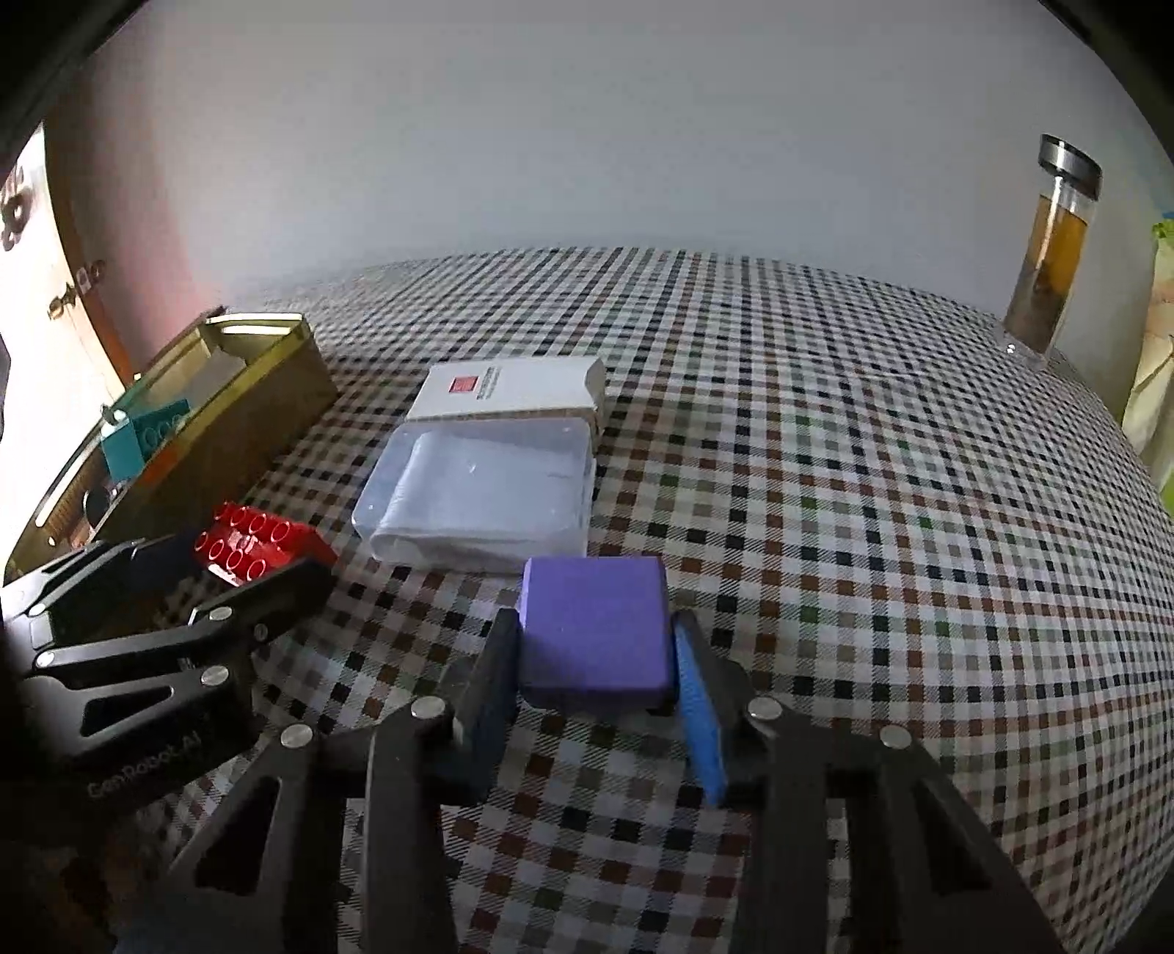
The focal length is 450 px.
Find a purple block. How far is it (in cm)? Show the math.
Pixel: (596, 650)
Endpoints: (522, 636), (669, 635)
Apparent size = √((669 − 522)² + (636 − 635)²) = 147 px
True size ≈ 3.6 cm
Depth = focal length × true size / apparent size = 450 × 3.6 / 147 = 11.0 cm
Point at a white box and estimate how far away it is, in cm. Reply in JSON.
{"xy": [499, 385], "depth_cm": 17.2}
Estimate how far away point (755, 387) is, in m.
0.20
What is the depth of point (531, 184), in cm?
33.0
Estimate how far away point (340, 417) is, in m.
0.21
